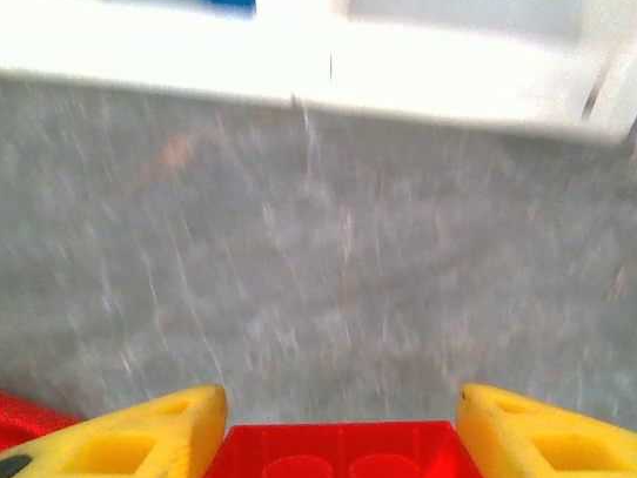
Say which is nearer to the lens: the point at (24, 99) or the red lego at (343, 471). The red lego at (343, 471).
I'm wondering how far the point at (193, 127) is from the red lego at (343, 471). 16.8 cm.
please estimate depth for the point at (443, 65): 15.4 cm.
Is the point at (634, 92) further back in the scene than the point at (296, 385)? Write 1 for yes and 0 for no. 0
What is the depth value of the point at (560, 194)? 18.0 cm.
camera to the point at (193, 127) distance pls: 21.1 cm.
